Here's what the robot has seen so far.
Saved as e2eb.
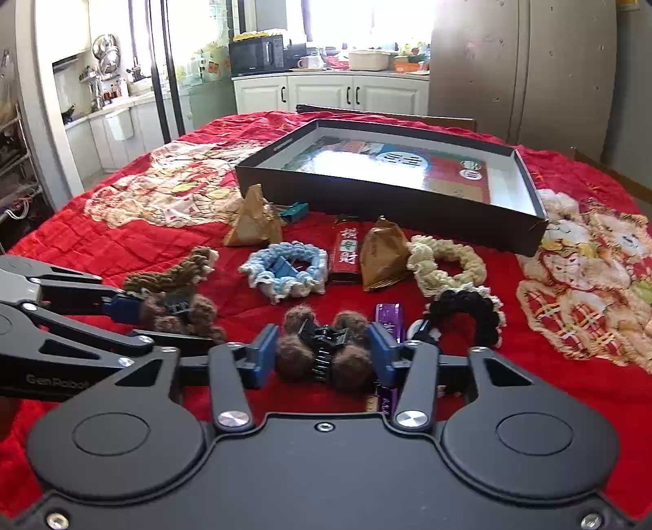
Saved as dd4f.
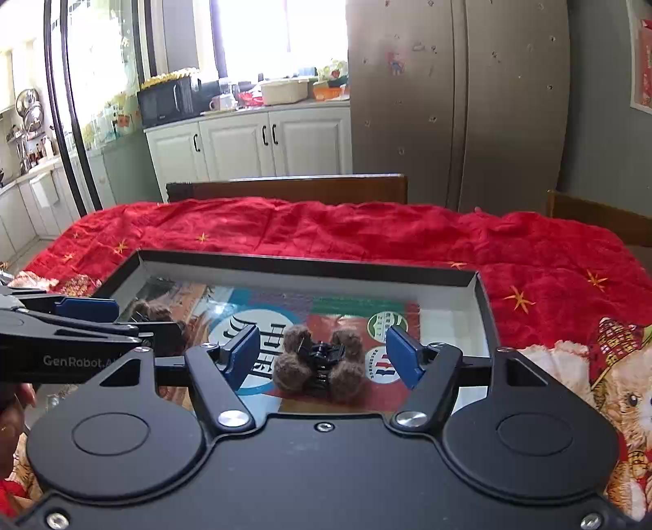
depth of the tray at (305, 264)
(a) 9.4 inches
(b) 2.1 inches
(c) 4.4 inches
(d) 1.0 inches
(a)
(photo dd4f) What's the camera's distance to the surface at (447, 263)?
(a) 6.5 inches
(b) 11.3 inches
(b)
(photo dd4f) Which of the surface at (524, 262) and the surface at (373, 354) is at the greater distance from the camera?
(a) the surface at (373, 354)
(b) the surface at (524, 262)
(b)
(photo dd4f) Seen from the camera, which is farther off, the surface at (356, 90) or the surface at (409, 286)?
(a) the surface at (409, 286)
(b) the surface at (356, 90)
(b)
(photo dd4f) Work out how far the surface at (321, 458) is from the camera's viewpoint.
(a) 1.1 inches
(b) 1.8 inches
(b)
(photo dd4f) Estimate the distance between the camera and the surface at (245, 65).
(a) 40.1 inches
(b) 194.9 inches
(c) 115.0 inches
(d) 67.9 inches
(d)
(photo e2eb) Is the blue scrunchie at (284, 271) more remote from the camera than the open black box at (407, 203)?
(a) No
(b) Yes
(a)
